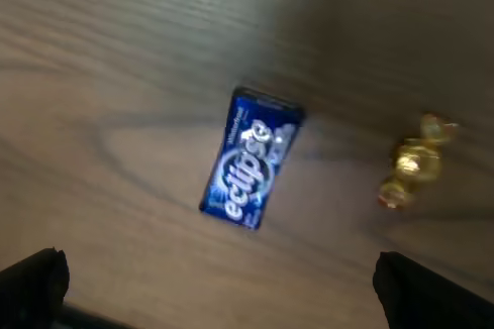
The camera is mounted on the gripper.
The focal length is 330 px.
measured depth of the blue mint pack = 197mm
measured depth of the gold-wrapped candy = 174mm
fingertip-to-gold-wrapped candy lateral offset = Right: 100mm
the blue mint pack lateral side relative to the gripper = Right
